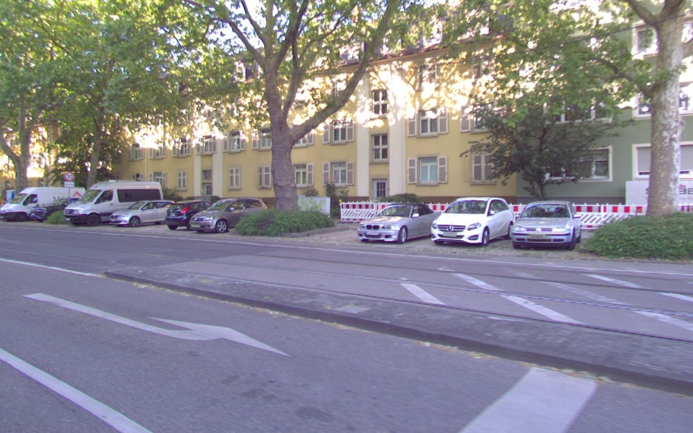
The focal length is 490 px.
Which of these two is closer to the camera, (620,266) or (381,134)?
(620,266)

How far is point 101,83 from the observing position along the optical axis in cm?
2523

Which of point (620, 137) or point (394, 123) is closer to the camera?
point (620, 137)

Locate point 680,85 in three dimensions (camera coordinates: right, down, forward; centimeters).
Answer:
(988, -377, 1496)

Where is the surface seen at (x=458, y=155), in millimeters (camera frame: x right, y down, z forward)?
(6665, -3526, 29673)

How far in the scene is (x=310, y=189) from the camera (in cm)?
3299

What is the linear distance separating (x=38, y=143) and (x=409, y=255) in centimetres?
5882

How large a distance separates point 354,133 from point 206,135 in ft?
49.2

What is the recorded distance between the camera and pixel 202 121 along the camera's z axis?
137ft

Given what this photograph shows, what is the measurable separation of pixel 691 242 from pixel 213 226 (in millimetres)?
17214

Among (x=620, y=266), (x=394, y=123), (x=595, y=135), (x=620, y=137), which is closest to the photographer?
(x=620, y=266)

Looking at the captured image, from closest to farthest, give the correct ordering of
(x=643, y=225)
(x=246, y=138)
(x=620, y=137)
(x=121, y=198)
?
1. (x=643, y=225)
2. (x=620, y=137)
3. (x=121, y=198)
4. (x=246, y=138)

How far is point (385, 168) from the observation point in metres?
32.2

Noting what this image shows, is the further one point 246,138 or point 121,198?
point 246,138

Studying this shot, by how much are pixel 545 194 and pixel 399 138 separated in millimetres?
9988

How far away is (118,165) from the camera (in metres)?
49.1

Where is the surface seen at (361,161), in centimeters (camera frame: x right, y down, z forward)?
(97, -363, 3316)

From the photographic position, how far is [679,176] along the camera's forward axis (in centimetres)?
1461

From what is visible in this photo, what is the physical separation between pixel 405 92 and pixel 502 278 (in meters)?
23.9

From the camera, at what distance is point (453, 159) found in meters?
29.9

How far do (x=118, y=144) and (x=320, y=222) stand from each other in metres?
33.9

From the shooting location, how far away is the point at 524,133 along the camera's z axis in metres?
23.0

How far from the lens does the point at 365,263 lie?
11206 mm
